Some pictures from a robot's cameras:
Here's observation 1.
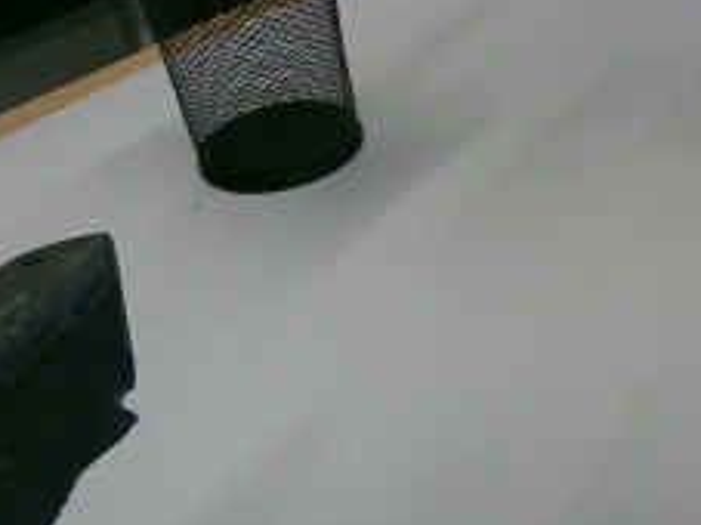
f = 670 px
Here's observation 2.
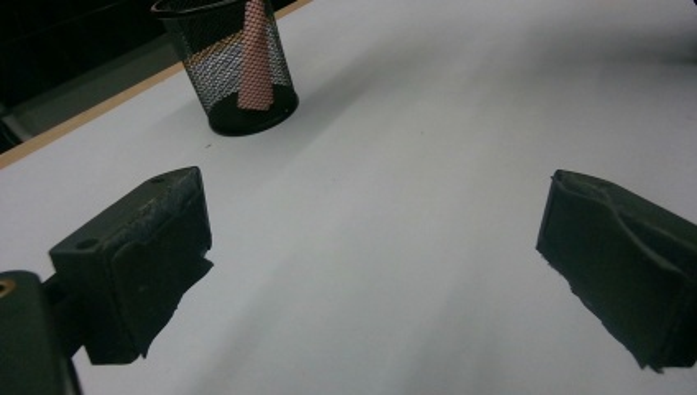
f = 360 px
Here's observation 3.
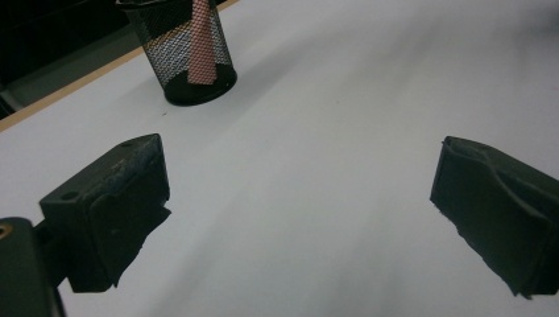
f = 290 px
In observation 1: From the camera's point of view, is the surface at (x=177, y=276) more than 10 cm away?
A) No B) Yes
B)
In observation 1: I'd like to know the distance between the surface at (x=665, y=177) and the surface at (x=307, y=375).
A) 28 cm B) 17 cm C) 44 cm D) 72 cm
B)
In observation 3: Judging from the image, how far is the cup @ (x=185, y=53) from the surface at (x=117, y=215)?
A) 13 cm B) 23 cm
B)
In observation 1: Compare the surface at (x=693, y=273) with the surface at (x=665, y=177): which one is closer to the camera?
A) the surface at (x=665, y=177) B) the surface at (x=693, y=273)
B)
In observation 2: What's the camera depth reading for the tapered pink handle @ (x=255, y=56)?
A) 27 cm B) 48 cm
A)
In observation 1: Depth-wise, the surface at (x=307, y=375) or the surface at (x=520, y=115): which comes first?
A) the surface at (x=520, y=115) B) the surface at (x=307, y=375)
B)
